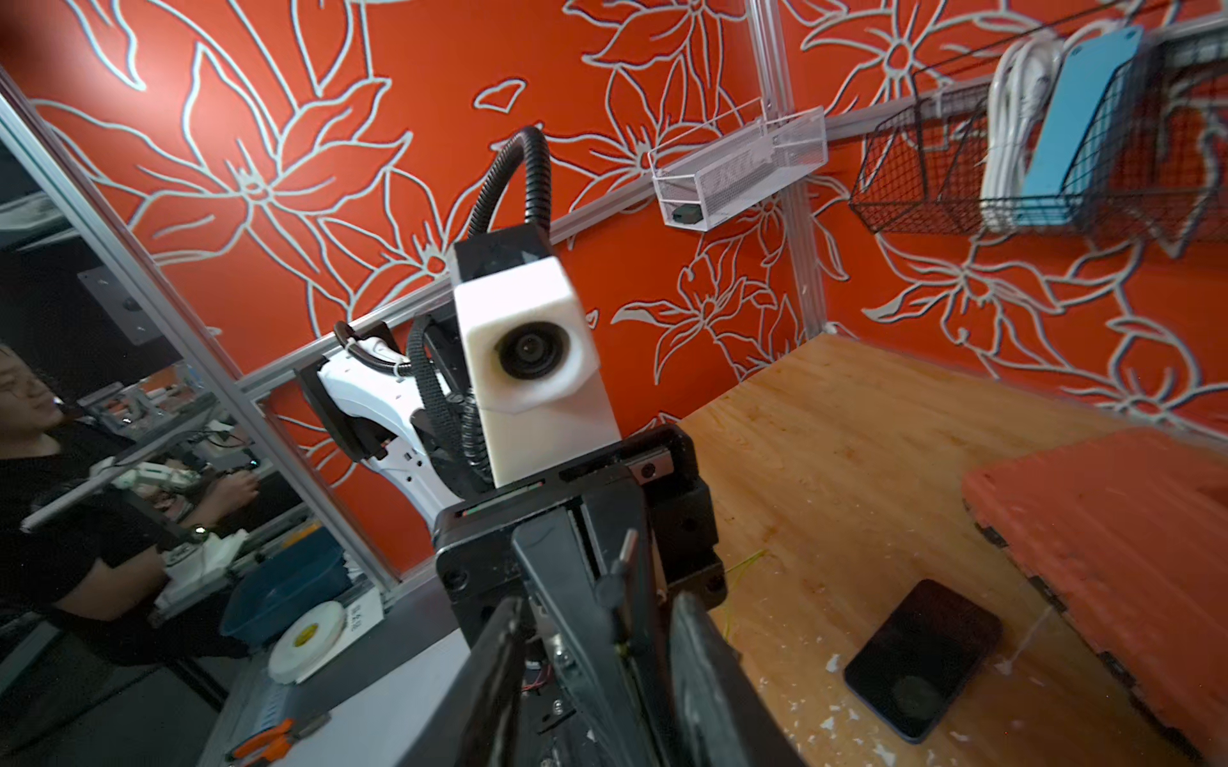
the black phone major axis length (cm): 15
